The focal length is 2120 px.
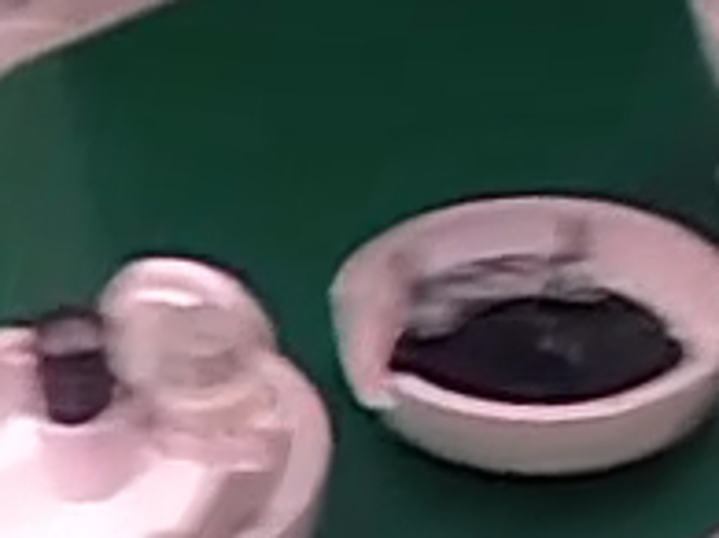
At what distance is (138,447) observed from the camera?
0.550m

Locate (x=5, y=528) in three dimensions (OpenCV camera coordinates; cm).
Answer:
(-9.3, 6.8, 55.2)

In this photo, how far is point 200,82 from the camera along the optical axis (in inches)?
42.49

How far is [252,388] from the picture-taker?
56.4 centimetres

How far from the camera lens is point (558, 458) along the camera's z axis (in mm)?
637

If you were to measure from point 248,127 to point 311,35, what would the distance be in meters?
0.062

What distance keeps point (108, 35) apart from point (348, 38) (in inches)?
8.36

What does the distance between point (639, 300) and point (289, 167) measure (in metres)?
0.490

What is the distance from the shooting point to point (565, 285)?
0.721 m

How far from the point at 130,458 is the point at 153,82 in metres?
0.517

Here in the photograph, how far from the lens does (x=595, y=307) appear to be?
2.351ft

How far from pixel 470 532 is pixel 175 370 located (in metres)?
0.164

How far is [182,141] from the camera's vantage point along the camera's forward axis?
3.624 feet

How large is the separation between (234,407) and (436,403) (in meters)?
0.080

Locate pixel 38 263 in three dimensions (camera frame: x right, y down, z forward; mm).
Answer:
(-167, -3, 1093)

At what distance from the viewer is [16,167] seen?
101.1 centimetres

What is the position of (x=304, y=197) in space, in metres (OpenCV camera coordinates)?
(-0.032, -0.042, 1.227)

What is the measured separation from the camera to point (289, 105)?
1.155 m
